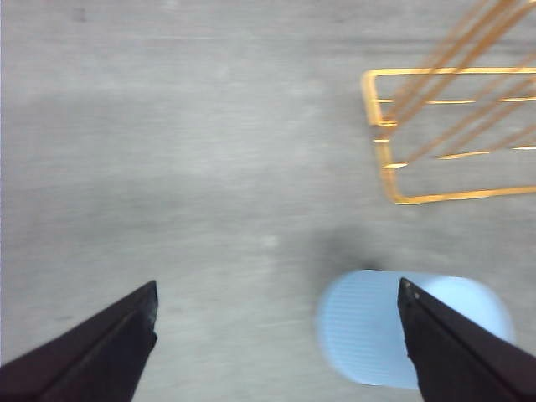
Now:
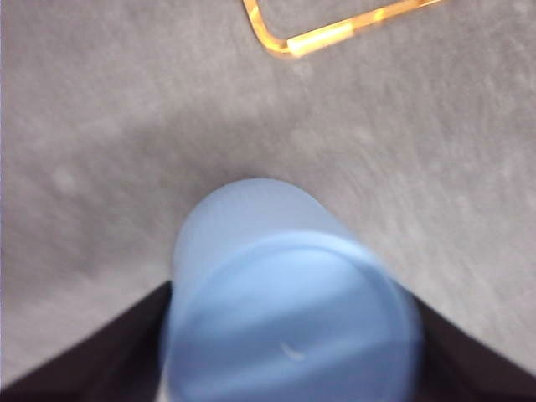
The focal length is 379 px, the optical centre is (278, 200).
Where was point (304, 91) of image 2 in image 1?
[410, 227]
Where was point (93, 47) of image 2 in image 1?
[301, 178]
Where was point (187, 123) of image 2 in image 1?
[341, 229]
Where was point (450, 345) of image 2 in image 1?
on the gripper
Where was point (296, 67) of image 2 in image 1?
[407, 213]
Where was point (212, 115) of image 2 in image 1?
[356, 228]
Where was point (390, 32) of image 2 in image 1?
[463, 207]
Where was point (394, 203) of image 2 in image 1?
hidden
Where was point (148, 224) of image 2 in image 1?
[308, 282]
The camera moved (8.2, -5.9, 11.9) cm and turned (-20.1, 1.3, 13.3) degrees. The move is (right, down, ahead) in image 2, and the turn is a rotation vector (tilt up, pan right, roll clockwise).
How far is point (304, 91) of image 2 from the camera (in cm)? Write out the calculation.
Same point in image 1: (410, 227)
Lens distortion: small
Corrected for the turn = (410, 227) rotated by (20.1, -1.3, -13.3) degrees = (394, 60)
Parallax in x = 394 − 304 = 90 px
Pixels from centre = 394 − 278 = 116 px
Depth = (focal length × move right − pixels from centre × move ahead) / parallax = (379 × 8.2 − 116 × 11.9) / 90 = (3107.8 − 1380.4) / 90 = 1727.4 / 90 = 19.2 cm
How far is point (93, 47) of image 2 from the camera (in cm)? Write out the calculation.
Same point in image 1: (301, 178)
Lens distortion: small
Corrected for the turn = (301, 178) rotated by (20.1, -1.3, -13.3) degrees = (271, 33)
Parallax in x = 271 − 93 = 178 px
Pixels from centre = 271 − 278 = -7 px
Depth = (focal length × move right − pixels from centre × move ahead) / parallax = (379 × 8.2 − (-7) × 11.9) / 178 = (3107.8 − (-83.3)) / 178 = 3191.1 / 178 = 17.9 cm
